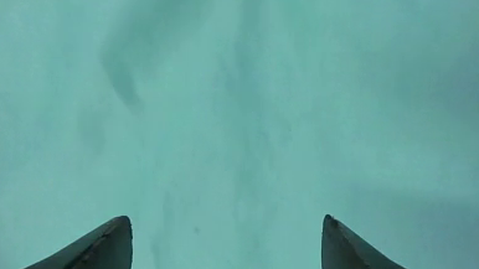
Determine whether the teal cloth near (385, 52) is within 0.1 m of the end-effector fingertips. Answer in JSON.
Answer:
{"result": false}
